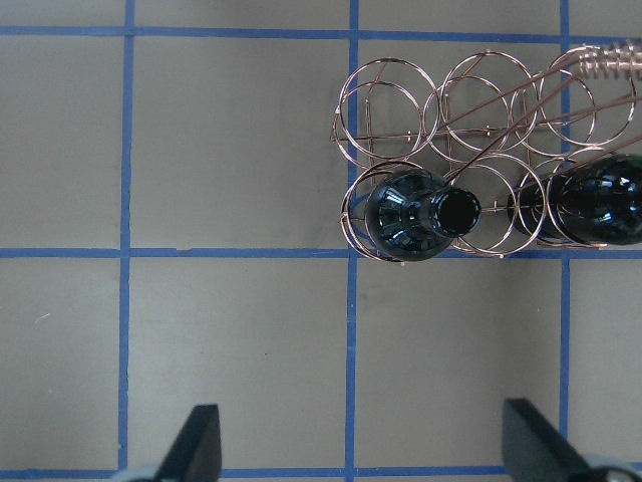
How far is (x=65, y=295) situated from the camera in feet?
1.622

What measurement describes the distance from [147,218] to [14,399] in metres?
0.240

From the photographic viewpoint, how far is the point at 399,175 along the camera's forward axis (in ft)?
1.151

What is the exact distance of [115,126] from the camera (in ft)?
1.630

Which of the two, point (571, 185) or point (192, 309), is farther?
point (192, 309)

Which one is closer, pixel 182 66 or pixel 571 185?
pixel 571 185

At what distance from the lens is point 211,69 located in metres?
0.501

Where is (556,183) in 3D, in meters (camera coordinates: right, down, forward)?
(0.199, -0.047, 0.402)

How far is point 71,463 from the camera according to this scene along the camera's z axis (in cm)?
49.5

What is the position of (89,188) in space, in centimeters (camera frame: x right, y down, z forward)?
(-25.4, -5.3, 49.6)

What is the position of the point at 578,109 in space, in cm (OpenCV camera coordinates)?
(28.3, -14.4, 52.1)

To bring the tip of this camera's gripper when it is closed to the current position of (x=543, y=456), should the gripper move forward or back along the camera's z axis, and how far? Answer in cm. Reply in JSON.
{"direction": "back", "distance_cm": 4.2}

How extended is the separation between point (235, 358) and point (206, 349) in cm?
3.3

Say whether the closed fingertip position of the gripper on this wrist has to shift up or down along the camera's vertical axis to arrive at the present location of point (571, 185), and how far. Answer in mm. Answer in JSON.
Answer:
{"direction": "up", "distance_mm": 104}

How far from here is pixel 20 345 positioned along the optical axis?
49.3cm

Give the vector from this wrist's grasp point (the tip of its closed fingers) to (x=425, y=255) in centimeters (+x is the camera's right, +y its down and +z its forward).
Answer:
(6.3, -4.7, 18.8)

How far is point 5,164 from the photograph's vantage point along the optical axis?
19.37 inches

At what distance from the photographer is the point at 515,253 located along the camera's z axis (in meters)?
0.514

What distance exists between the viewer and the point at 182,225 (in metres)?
0.499

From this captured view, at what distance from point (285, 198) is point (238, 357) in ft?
0.591

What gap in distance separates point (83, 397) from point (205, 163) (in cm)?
28.3

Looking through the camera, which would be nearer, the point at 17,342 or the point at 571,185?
the point at 571,185

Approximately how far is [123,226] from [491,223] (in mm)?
399

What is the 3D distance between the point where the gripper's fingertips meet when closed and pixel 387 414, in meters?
0.377

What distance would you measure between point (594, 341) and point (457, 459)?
20.1 centimetres
